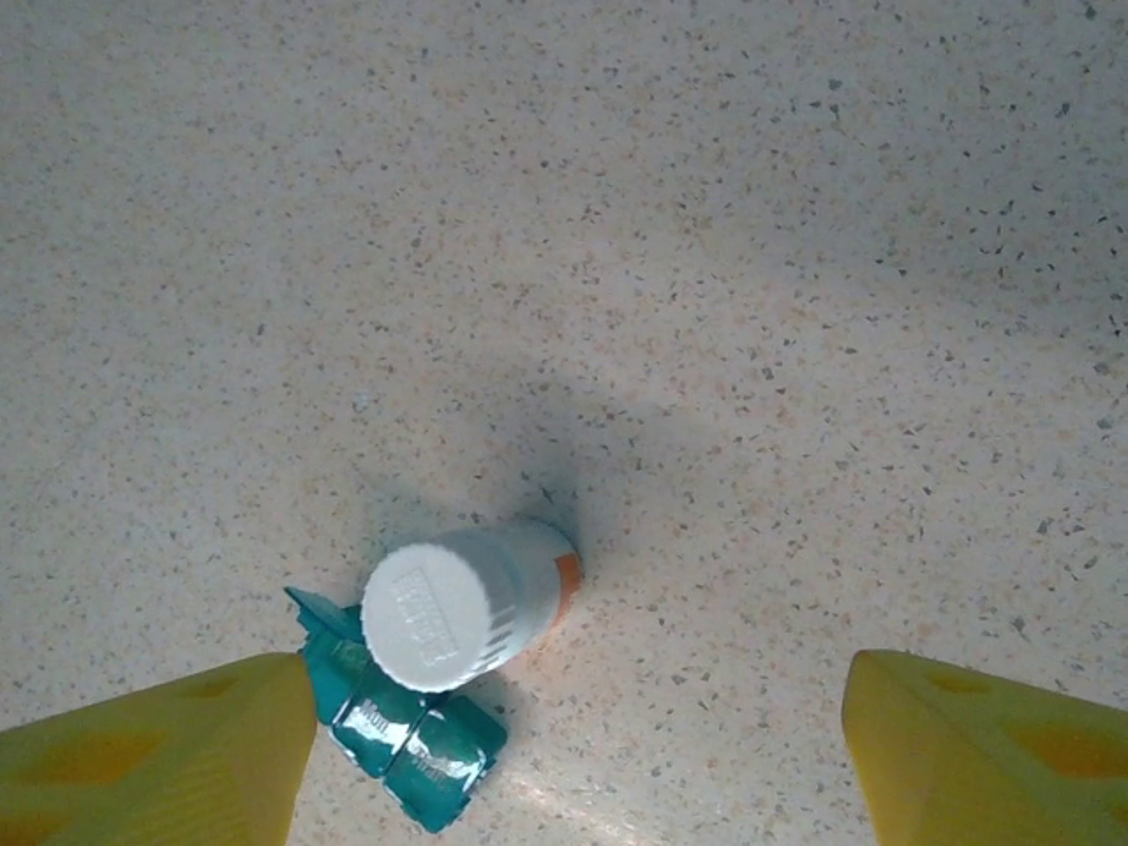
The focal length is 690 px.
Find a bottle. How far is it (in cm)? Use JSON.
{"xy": [455, 603], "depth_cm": 18.5}
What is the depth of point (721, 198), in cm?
25.3
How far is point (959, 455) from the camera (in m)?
0.224
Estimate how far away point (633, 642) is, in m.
0.252
